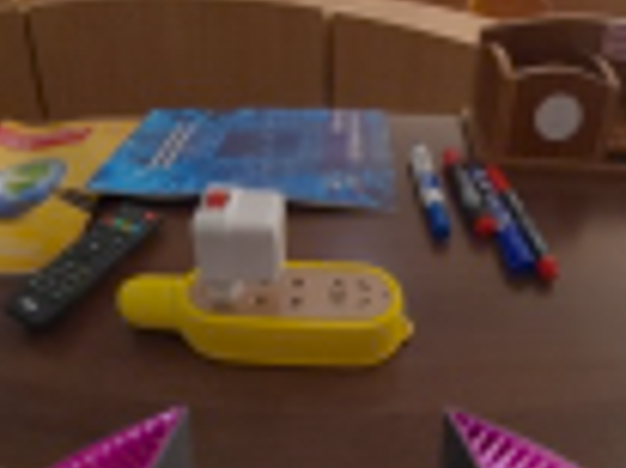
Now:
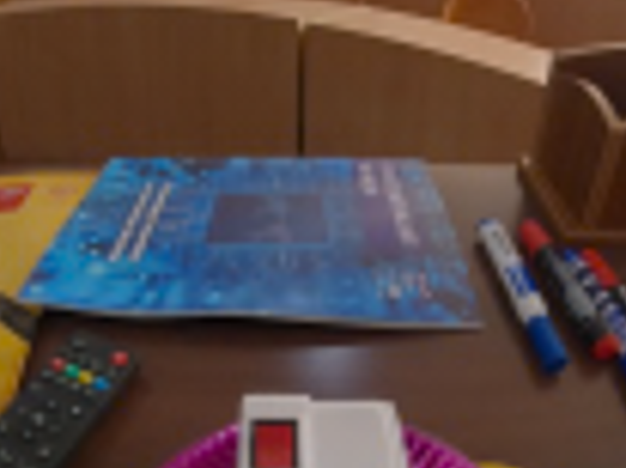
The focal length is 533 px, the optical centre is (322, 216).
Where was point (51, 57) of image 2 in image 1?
[98, 43]
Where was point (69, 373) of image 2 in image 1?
[117, 224]
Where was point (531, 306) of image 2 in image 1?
[432, 196]
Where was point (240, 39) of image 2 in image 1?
[272, 27]
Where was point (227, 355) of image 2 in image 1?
hidden
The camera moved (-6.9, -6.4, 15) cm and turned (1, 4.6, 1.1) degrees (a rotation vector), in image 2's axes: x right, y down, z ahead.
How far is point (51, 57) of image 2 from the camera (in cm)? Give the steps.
In image 1: (98, 43)
Lens distortion: too large to triangulate
Estimated depth: about 202.1 cm
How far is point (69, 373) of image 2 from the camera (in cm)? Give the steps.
In image 1: (117, 224)
Lens distortion: too large to triangulate
Estimated depth: about 24.2 cm
